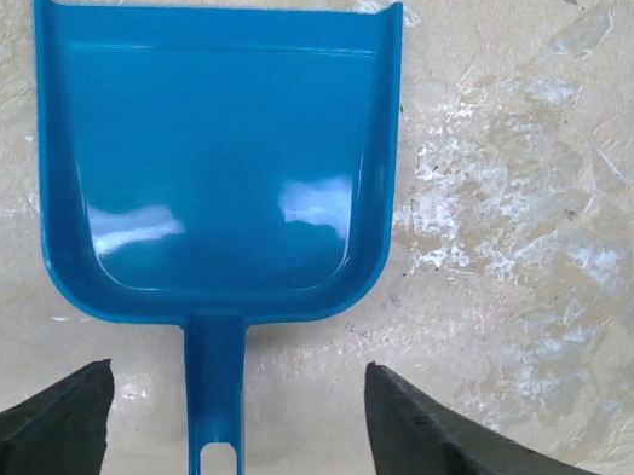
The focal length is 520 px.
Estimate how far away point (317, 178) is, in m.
0.197
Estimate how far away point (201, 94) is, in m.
0.189
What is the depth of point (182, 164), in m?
0.193
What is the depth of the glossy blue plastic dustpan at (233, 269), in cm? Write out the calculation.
Physical size ≈ 11.7 cm
Endpoints: (47, 266), (382, 272)
Size in pixels = √((382 - 47)² + (272 - 266)²) = 335 px
Distance from the camera = focal length × physical size / size in pixels = 520 × 11.7 / 335 = 18.2 cm
